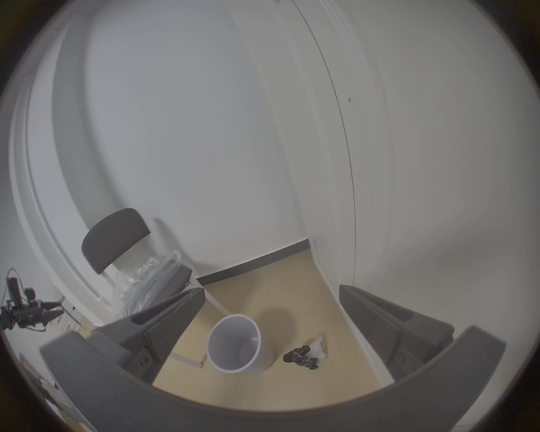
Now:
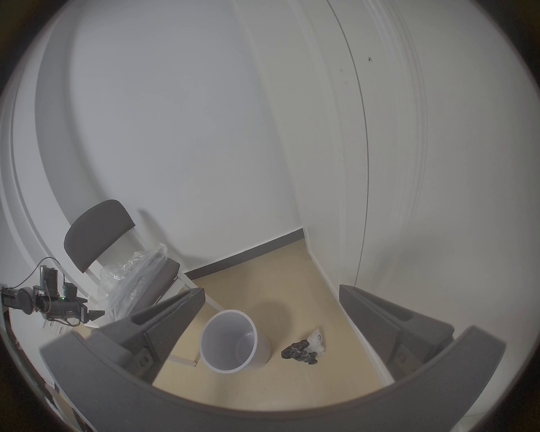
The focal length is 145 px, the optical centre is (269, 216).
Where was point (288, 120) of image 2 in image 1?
[290, 141]
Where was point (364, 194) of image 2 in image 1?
[352, 212]
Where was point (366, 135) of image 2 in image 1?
[350, 163]
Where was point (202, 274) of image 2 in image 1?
[213, 280]
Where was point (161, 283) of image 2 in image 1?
[174, 286]
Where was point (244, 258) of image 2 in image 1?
[253, 266]
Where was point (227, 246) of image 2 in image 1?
[236, 255]
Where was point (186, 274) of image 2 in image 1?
[198, 280]
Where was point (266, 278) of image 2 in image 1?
[273, 286]
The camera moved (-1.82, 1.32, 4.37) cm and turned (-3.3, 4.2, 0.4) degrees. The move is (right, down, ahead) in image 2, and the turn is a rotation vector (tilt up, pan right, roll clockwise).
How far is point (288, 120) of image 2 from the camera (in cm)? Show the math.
Match in image 1: (290, 141)
Lens distortion: too large to triangulate
Estimated depth ≈ 34.7 cm
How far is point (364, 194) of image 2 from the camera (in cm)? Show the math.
Match in image 1: (352, 212)
Lens distortion: too large to triangulate
Estimated depth ≈ 19.6 cm
